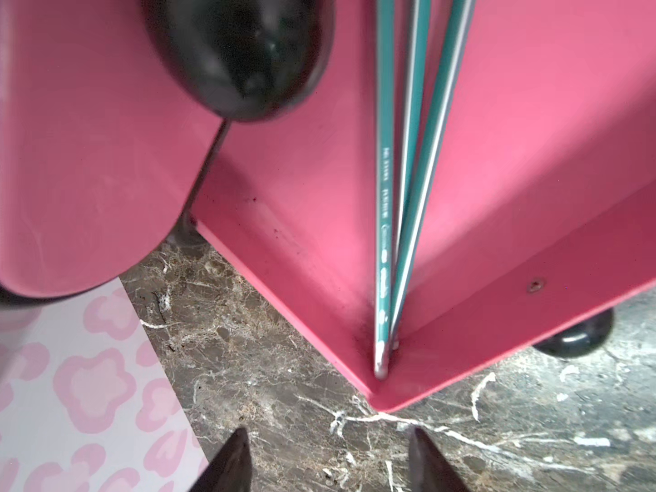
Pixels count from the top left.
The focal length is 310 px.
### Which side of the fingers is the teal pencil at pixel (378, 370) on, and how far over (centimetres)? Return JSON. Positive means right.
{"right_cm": 2.6}

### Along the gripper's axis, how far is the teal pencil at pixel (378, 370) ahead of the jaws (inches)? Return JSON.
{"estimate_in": 2.2}

